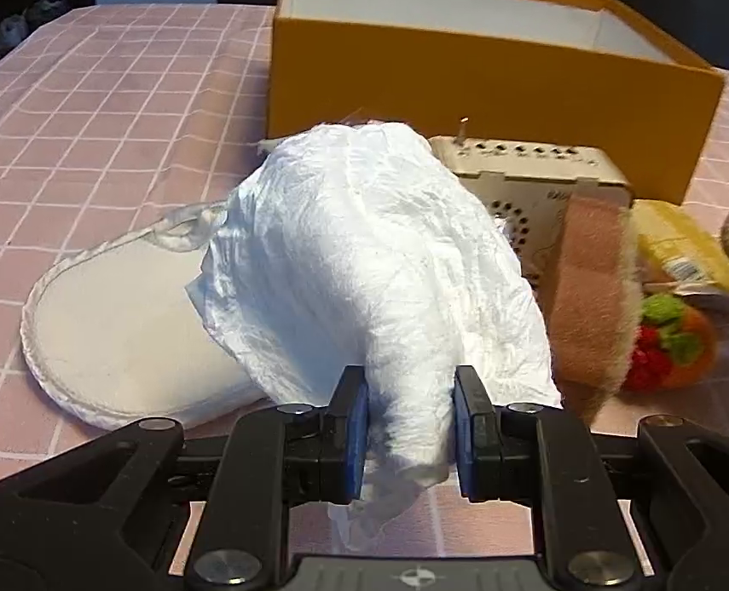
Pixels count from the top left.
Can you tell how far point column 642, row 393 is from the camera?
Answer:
29.2 cm.
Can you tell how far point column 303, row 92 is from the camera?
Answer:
35.2 cm.
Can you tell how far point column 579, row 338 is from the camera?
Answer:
22.1 cm.
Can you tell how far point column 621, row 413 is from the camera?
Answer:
28.2 cm.
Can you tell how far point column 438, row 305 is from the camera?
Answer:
15.8 cm.
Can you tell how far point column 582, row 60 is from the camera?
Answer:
34.2 cm.
